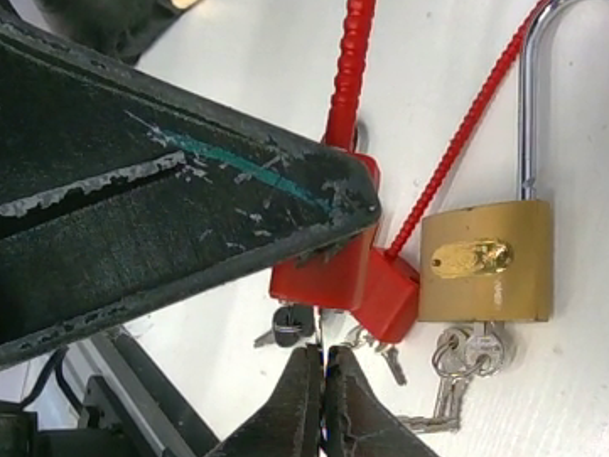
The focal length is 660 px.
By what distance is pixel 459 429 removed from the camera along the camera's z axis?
26.1 cm

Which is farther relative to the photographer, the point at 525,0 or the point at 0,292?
the point at 525,0

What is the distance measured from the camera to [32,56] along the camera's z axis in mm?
118

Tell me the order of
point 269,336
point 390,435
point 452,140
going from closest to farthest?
point 390,435, point 452,140, point 269,336

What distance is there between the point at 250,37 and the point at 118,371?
0.293 m

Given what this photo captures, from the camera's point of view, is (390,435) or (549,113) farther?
(549,113)

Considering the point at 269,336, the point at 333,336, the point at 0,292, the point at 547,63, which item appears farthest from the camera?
the point at 269,336

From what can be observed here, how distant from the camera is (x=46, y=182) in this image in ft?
0.385

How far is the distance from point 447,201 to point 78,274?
7.87 inches

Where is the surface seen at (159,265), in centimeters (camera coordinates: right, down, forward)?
(-2.5, 0.7, 11.7)

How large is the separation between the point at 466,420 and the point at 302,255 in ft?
0.552

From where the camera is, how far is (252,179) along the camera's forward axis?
0.388 ft

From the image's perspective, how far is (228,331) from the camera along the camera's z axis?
420 mm

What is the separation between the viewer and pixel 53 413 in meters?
0.650

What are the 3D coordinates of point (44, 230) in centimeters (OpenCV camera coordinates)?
(-4.5, 0.0, 11.6)

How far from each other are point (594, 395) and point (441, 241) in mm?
83

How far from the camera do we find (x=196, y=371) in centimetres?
44.7

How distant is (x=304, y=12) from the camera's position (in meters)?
0.406

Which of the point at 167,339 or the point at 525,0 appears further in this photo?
the point at 167,339

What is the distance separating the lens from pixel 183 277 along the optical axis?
11.6cm

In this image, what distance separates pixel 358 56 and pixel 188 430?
14.95 inches

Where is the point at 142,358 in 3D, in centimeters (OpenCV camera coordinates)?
(-13.1, 10.6, 53.4)

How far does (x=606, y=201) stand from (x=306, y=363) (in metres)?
0.150
